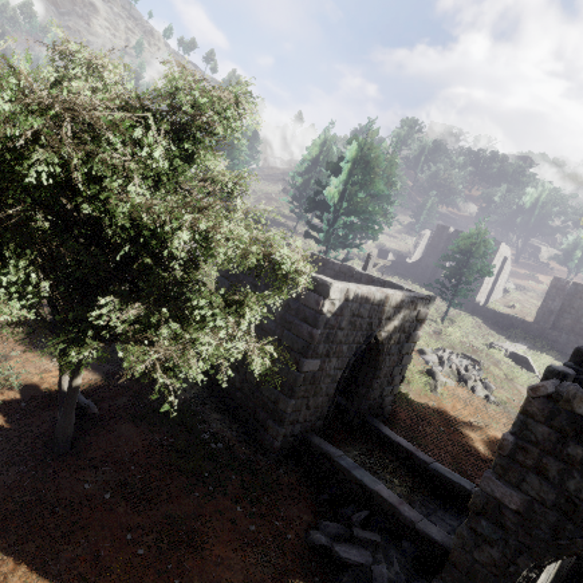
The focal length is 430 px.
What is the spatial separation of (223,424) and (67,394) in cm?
487

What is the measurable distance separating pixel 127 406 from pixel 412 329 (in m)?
9.52

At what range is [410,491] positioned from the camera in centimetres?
1270

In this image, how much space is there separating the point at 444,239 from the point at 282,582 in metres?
39.7

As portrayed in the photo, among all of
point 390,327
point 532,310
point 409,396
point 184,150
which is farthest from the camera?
point 532,310

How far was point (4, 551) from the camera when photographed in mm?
6652

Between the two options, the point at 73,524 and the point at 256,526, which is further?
the point at 256,526

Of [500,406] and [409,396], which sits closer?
[409,396]

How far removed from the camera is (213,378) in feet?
45.3

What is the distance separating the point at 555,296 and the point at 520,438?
35.6 m

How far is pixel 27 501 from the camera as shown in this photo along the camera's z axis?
7.59 m

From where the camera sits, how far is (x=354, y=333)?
12.6 m

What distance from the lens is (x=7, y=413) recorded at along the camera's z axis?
396 inches

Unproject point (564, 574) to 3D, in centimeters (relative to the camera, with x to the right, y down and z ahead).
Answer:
(518, 544, 877)

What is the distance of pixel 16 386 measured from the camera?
428 inches

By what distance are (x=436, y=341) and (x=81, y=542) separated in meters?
23.6

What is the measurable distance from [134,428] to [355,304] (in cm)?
676

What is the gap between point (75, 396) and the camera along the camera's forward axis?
345 inches

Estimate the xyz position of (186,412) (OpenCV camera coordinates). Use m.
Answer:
(-2.80, 3.20, 11.04)

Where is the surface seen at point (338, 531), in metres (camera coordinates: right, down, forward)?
(1.06, 5.70, 10.24)

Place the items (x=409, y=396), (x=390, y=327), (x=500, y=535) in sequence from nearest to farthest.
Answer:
(x=500, y=535) < (x=390, y=327) < (x=409, y=396)

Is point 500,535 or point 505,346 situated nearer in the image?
point 500,535

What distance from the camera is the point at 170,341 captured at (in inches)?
249
